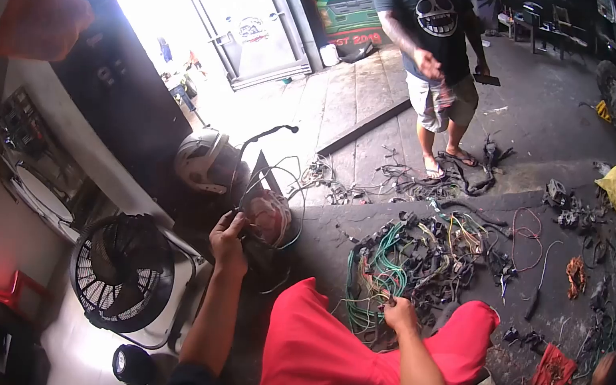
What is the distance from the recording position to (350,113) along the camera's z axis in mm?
2543

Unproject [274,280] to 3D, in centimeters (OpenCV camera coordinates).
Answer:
(-15.7, 43.1, 115.2)

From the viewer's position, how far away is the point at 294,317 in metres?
0.507

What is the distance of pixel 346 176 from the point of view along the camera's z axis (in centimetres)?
197.8

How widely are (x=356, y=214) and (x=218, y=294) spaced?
3.264ft

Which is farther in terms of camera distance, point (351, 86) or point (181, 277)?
point (351, 86)

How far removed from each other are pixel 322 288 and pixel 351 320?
198mm

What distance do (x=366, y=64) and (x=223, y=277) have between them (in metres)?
3.682

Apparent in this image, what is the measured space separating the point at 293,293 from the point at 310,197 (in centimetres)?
146.8

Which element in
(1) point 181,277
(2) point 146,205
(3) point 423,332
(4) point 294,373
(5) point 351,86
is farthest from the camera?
(5) point 351,86

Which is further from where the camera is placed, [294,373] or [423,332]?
[423,332]

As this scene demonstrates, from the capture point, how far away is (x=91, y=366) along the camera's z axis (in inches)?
31.28

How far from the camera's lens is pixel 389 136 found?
208.3cm

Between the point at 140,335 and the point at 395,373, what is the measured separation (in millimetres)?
1220

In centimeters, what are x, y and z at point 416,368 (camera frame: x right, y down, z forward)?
(20.8, 32.2, 33.6)

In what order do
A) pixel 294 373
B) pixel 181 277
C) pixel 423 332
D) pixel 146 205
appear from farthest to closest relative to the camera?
pixel 181 277 > pixel 146 205 > pixel 423 332 > pixel 294 373

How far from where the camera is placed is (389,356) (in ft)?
1.434

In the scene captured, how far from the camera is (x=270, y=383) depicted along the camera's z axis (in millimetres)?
395

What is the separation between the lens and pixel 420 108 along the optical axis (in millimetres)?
1283

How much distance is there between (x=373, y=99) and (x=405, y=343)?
2647 mm

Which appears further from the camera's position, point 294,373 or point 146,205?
point 146,205

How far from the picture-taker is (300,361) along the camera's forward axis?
42.0cm

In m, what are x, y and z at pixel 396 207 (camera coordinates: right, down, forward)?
(0.460, 0.079, 1.223)
